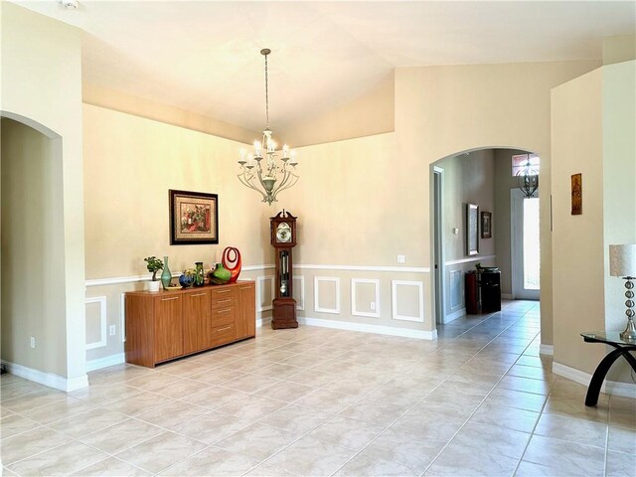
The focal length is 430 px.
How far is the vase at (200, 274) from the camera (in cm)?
544.9
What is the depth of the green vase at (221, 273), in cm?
570.3
